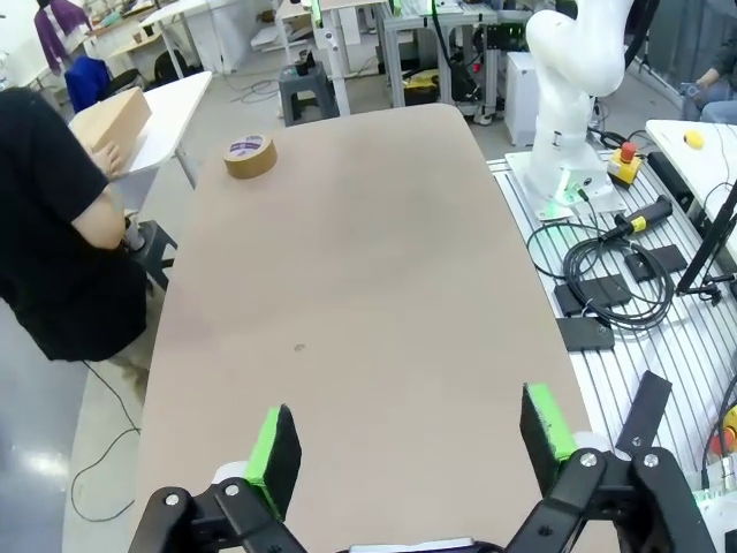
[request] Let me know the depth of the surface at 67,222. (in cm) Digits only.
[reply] 56.6
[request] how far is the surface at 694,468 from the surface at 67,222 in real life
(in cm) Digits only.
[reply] 111.4
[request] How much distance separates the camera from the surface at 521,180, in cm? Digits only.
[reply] 90.6
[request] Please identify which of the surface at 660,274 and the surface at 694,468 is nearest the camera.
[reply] surface at 694,468
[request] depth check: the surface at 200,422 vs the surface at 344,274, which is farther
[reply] surface at 344,274
